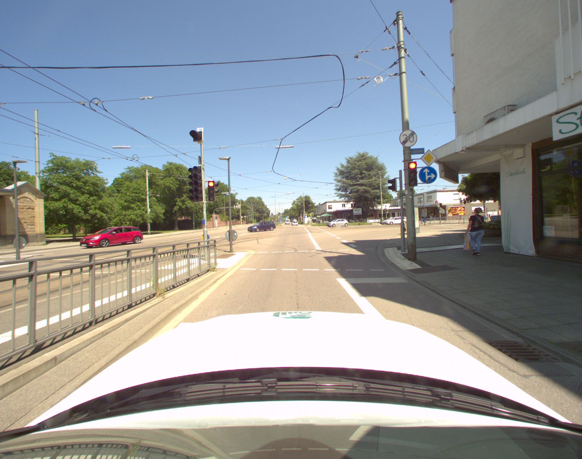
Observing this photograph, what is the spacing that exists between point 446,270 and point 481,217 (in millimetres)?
2998

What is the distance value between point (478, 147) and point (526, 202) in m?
2.17

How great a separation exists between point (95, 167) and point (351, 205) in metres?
64.5

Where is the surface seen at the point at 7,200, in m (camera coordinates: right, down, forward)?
(-22.14, -2.29, 18.65)

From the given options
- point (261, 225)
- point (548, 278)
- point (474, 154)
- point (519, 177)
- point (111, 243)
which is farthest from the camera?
point (261, 225)

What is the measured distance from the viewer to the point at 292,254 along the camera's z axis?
10.7 meters

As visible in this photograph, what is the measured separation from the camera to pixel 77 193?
25.0 meters

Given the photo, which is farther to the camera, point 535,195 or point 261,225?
point 261,225

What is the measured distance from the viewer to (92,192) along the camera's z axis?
26.7 meters

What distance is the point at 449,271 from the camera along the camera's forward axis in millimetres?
6473

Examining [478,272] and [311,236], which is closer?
[478,272]

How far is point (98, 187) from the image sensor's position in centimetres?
2734

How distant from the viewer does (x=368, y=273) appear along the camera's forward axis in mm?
6882

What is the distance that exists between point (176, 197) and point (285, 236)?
116 ft

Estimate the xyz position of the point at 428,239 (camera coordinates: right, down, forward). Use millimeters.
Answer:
(7812, 569, 13828)

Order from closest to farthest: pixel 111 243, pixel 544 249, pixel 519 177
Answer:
1. pixel 544 249
2. pixel 519 177
3. pixel 111 243

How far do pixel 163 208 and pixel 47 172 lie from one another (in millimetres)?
20812

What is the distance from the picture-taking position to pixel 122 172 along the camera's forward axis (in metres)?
46.2

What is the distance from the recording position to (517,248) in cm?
763

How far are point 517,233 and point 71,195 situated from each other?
113 ft

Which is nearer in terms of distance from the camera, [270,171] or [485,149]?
[485,149]

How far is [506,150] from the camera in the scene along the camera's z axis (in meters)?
7.60

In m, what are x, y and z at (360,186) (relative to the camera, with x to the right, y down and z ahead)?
(18.30, -11.30, 63.09)
